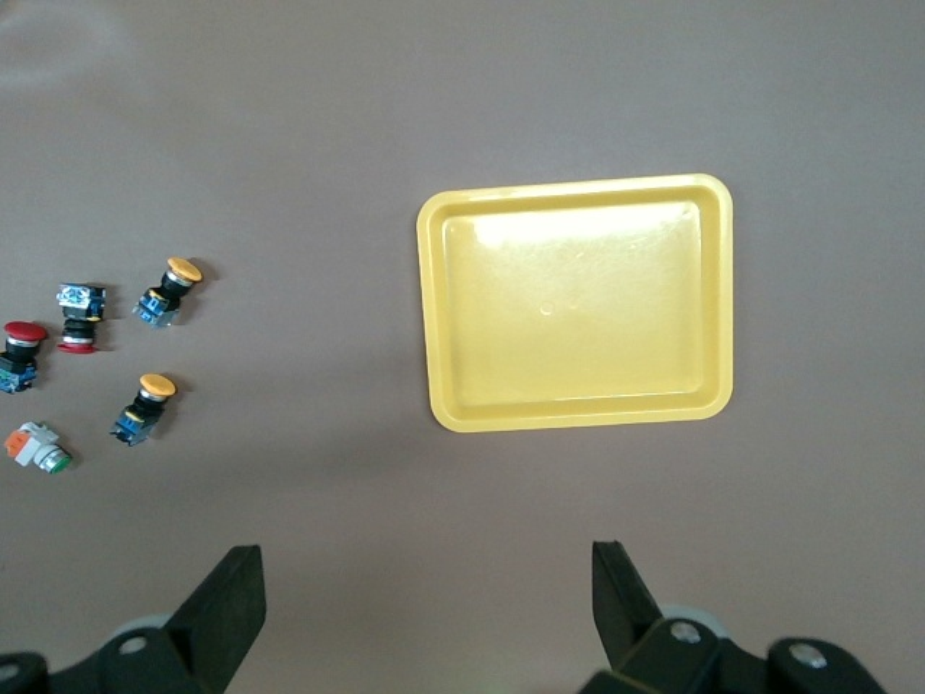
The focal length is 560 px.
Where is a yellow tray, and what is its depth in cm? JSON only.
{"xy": [580, 297], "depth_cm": 62.4}
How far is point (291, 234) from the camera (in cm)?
63.1
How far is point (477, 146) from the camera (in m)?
0.607
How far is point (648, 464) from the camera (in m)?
0.648
